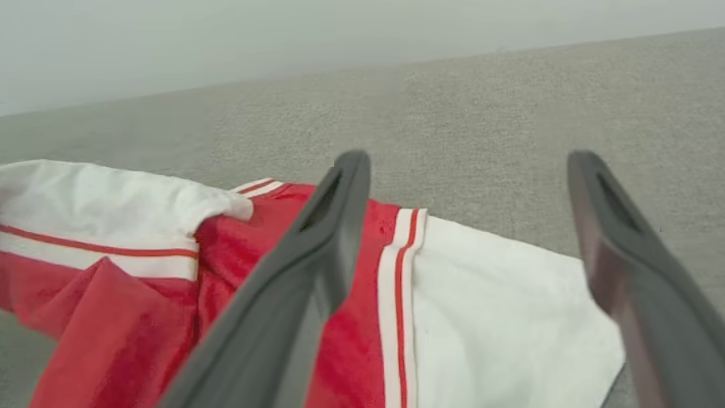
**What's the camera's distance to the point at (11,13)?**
around 28.6 inches

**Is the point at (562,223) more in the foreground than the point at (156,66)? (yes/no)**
yes

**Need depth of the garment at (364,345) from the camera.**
around 9.6 inches

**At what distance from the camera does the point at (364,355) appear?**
around 9.4 inches

